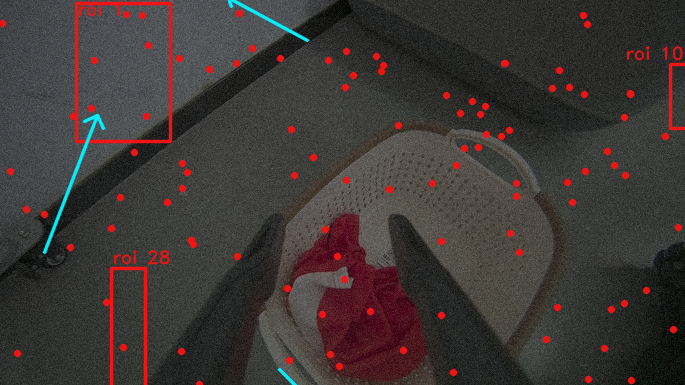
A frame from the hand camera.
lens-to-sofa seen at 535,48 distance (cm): 35.1
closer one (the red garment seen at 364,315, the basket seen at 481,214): red garment
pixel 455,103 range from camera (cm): 54.2
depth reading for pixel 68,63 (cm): 31.6
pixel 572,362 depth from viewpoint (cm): 32.2
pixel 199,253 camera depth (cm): 41.2
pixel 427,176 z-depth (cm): 35.9
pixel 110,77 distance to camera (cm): 36.3
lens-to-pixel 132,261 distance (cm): 40.6
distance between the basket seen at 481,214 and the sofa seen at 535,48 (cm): 24.5
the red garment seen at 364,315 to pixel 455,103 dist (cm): 46.1
